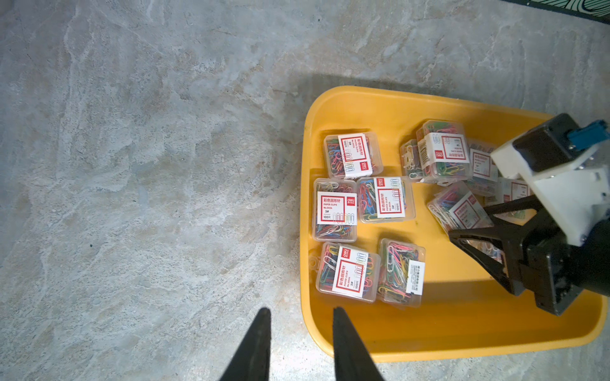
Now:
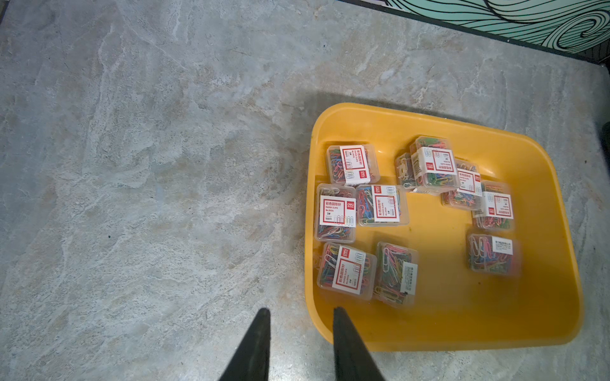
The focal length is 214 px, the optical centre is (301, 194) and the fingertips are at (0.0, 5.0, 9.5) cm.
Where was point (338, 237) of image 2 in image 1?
[337, 236]
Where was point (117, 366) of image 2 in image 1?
[108, 379]
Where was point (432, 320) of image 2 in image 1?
[440, 320]
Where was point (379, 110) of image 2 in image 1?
[381, 93]
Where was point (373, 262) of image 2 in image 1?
[376, 262]
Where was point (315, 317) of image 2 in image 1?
[311, 327]
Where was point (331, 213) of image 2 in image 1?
[329, 210]
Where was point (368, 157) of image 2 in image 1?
[370, 145]
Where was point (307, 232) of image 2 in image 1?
[302, 233]
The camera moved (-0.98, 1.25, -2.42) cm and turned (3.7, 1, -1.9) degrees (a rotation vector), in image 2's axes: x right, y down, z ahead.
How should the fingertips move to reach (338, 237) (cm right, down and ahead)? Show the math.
Match in image 1: (337, 236)
Lens distortion: small
Corrected for the turn = (337, 236) rotated by (-3.7, -1, 1.9) degrees = (332, 252)
Parallax in y = 252 - 237 = 15 px
Pixels from centre = 252 - 194 = 58 px
Depth = (focal length · move down - pixels from centre · move ahead) / parallax = (214 · 1.25 - 58 · (-2.42)) / 15 = (267.5 - (-140.36)) / 15 = 407.86 / 15 = 27.2 cm
Right of the camera ≈ 4.7 cm
Down from the camera ≈ 5.1 cm
Offset = (right, down, depth) - fingertips = (4.7, 5.1, 27.2) - (0.0, 5.0, 9.5) = (4.7, 0.1, 17.7) cm
Between the fingers? no
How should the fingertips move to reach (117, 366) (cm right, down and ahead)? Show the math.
Match in image 1: (108, 379)
Lens distortion: small
Corrected for the turn = (108, 379) rotated by (-3.7, -1, 1.9) degrees = (82, 401)
Parallax in x = 82 - 117 = -35 px
Pixels from centre = 82 - 301 = -219 px
Depth = (focal length · move right - pixels from centre · move ahead) / parallax = (214 · (-0.98) - (-219) · (-2.42)) / (-35) = (-209.72 - 529.98) / (-35) = -739.7 / (-35) = 21.1 cm
Right of the camera ≈ -18.3 cm
Down from the camera ≈ 15.9 cm
Offset = (right, down, depth) - fingertips = (-18.3, 15.9, 21.1) - (0.0, 5.0, 9.5) = (-18.3, 10.9, 11.6) cm
Between the fingers? no
